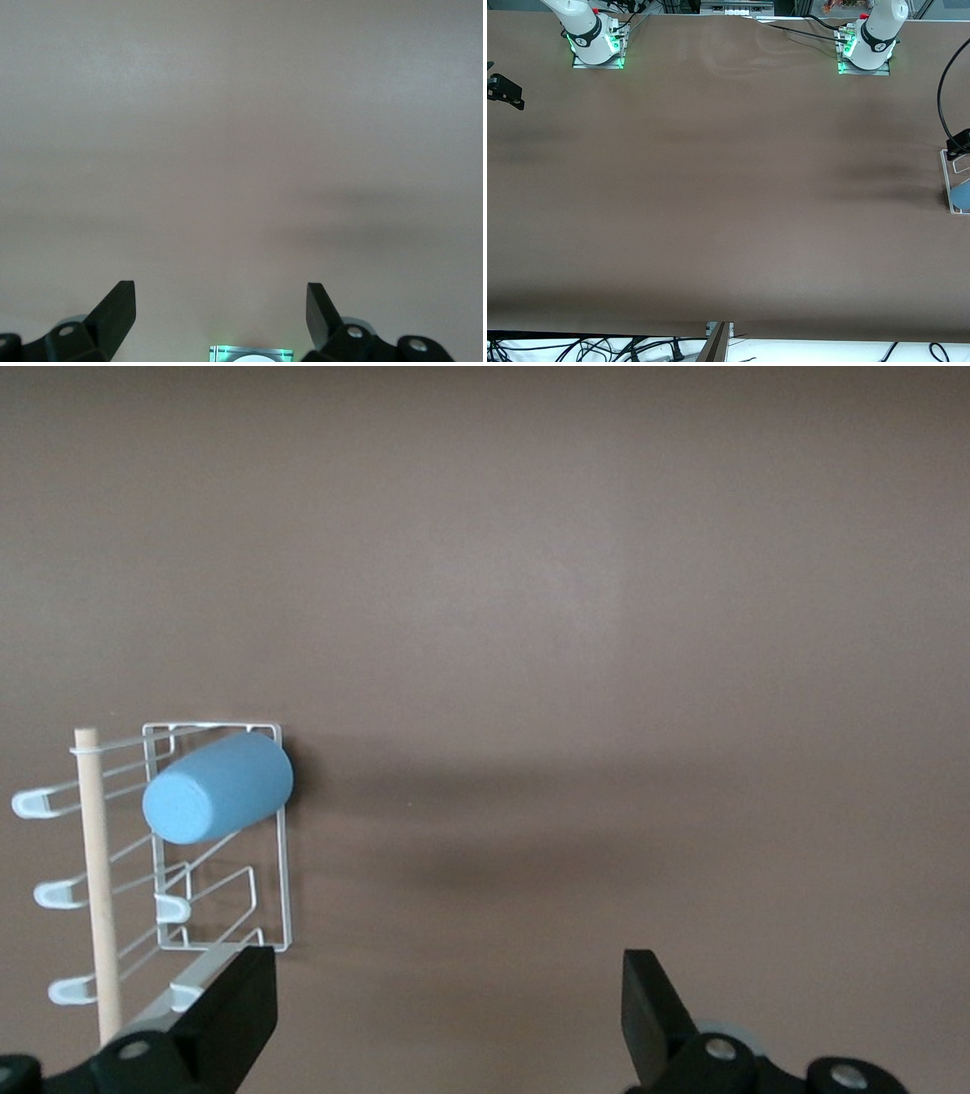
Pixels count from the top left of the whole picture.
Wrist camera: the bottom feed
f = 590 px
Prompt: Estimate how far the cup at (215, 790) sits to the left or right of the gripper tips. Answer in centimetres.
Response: left by 19.0 centimetres

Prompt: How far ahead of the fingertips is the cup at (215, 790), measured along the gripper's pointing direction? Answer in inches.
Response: around 10.4 inches

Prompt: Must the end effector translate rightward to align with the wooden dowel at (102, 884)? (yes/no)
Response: no

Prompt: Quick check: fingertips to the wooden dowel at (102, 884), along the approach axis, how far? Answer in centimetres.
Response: around 24.1 centimetres

